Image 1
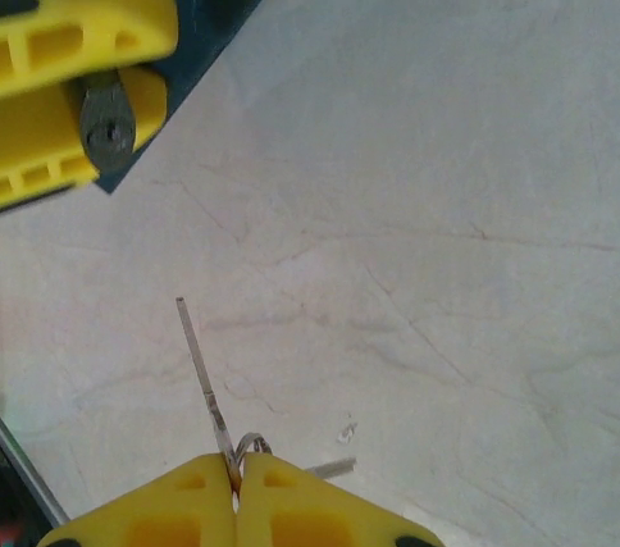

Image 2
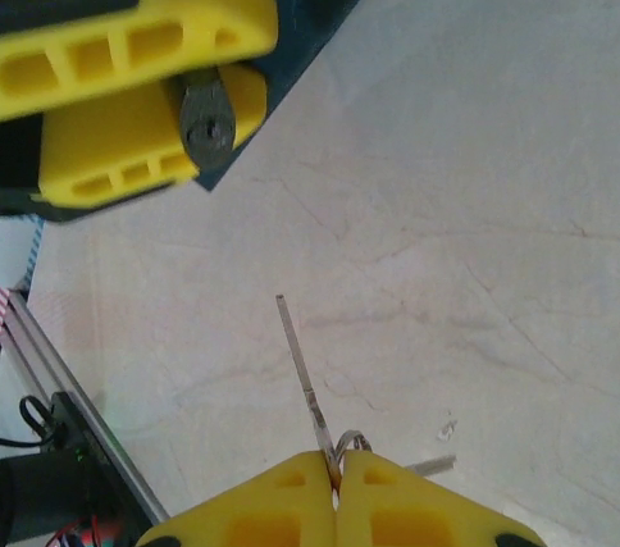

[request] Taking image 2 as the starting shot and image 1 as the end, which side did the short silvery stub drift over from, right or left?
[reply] right
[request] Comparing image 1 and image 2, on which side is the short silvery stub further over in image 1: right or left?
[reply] left
